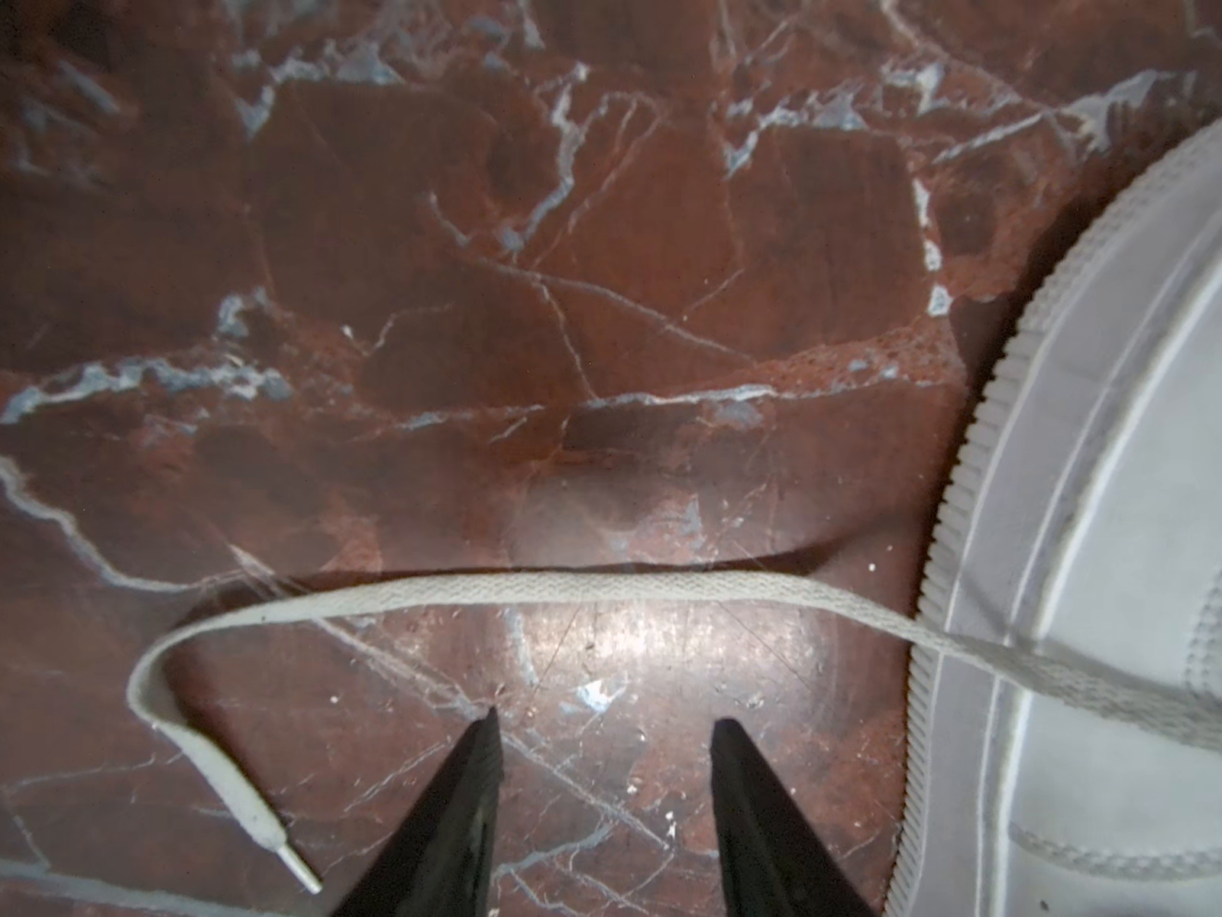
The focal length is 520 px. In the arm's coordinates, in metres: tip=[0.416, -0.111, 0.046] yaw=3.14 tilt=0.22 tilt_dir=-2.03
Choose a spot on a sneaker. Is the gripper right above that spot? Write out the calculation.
Sneaker: at (1139, 529)
Spot straight below the gripper: (585, 630)
Gap right in the picture: about 0.101 m
Gap up in the picture: about 0.036 m
Picture right, in the arm's axes = (cos(yaw), sin(yaw)) = (cos(3.14), sin(3.14)) = (-1.000, 0.002)
Picture up, in the arm's axes = (-sin(yaw), cos(yaw)) = (-0.002, -1.000)
Move = gap right * picture right + gap up * picture up = 0.101 * (-1.000, 0.002) + 0.036 * (-0.002, -1.000) = (-0.101, -0.036) m
New position = tip + move = (0.416, -0.111) + (-0.101, -0.036) = (0.315, -0.147) m
Length of the move = sqrt((-0.101)^2 + (-0.036)^2) = 0.107 m
Lined up (within 0.02 m)? 0.107 >= 0.02, so no
